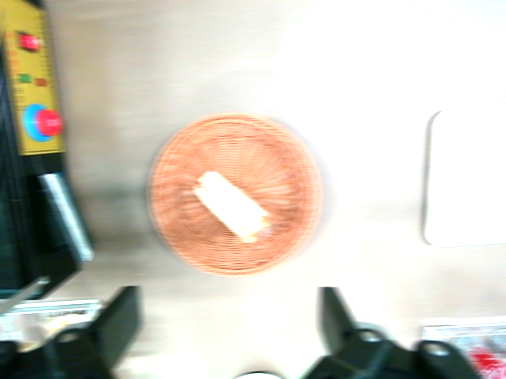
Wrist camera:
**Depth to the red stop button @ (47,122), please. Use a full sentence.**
The red stop button @ (47,122) has a depth from the camera of 48cm.

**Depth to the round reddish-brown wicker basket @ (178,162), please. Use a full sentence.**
The camera is separated from the round reddish-brown wicker basket @ (178,162) by 55cm.

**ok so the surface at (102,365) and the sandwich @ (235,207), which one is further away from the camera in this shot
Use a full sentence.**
Of the surface at (102,365) and the sandwich @ (235,207), the one farther from the camera is the sandwich @ (235,207).

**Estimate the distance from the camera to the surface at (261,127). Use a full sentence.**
The surface at (261,127) has a depth from the camera of 50cm.

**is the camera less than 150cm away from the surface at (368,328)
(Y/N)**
Y

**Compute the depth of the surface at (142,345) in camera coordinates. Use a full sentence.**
From the lens, the surface at (142,345) is about 67cm away.

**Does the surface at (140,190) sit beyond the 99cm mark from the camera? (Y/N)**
N

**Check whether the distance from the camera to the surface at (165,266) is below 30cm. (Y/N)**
N

